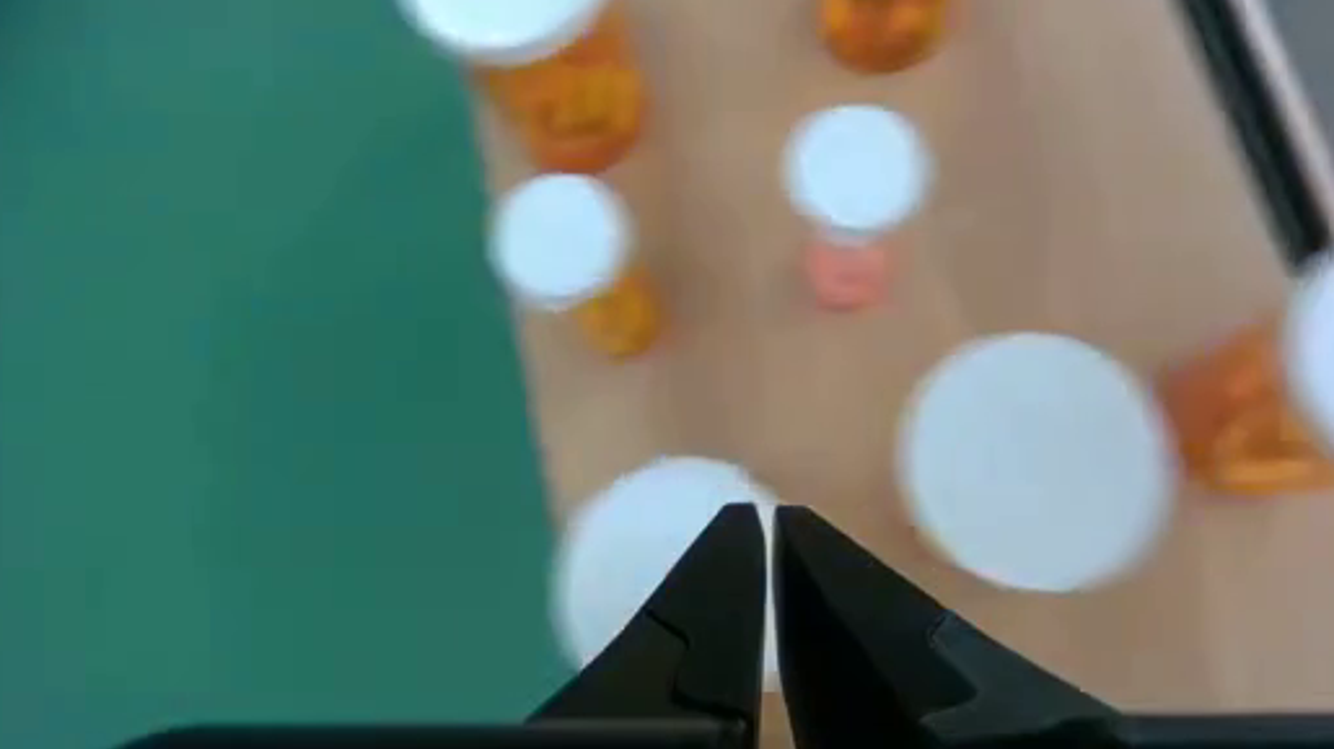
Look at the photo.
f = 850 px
the round white cap located at [858, 161] range from camera (centimetres)	16
the round white cap located at [858, 161] width (centimetres)	3
